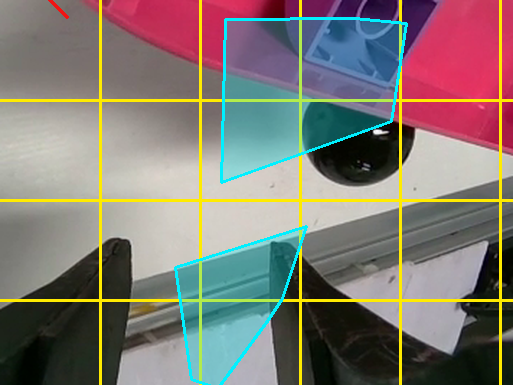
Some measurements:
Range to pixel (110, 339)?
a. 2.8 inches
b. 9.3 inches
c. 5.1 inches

c

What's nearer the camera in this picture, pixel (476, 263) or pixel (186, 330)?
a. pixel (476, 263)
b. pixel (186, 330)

b

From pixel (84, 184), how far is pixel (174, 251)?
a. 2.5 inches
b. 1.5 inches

a

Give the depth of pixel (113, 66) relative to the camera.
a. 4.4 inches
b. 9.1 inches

b

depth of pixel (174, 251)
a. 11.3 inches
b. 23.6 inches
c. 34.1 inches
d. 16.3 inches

a

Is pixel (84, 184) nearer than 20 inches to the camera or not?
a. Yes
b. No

a

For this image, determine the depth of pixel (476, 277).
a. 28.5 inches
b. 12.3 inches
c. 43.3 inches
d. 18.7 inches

d

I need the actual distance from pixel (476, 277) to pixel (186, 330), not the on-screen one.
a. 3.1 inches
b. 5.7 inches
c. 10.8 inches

c

